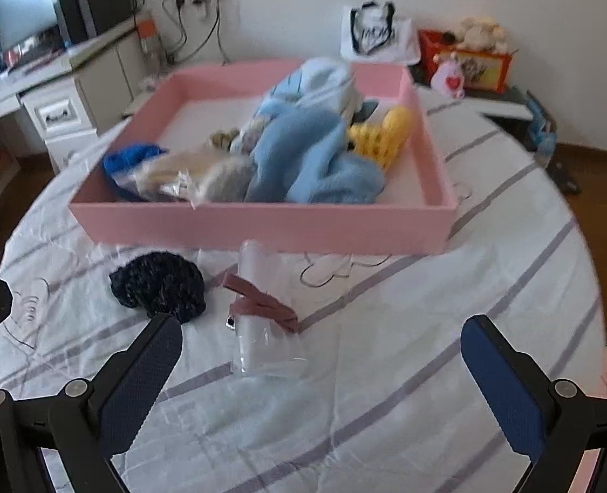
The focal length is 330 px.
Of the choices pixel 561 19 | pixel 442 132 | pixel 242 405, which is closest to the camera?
pixel 242 405

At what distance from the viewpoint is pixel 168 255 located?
0.686ft

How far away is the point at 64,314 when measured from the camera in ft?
0.666

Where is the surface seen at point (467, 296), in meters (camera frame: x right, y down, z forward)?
(0.106, 0.034, 0.197)

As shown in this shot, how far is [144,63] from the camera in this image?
1093mm

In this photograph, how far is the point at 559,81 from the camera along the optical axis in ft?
3.521

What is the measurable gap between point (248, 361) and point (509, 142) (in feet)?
1.085

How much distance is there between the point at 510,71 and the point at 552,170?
1.809 ft

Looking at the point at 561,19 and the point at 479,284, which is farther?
the point at 561,19

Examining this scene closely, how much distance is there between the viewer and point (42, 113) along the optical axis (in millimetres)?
818

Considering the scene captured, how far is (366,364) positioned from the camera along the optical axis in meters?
0.177

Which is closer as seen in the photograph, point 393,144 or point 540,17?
point 393,144

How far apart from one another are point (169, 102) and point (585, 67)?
5.759 ft

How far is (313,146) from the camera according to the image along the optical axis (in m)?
0.213

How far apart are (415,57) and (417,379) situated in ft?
3.825

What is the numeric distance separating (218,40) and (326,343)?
1358 mm

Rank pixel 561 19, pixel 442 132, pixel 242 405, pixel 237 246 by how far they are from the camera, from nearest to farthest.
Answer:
pixel 242 405
pixel 237 246
pixel 442 132
pixel 561 19

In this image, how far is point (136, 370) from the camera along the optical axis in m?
0.078

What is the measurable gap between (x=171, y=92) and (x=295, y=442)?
0.387 meters

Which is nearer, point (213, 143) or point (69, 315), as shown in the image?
point (69, 315)

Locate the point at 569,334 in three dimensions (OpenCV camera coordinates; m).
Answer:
(0.177, 0.064, 0.166)

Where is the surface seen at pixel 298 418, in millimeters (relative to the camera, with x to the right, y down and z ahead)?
(-4, 92, 161)

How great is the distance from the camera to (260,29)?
1.107 meters
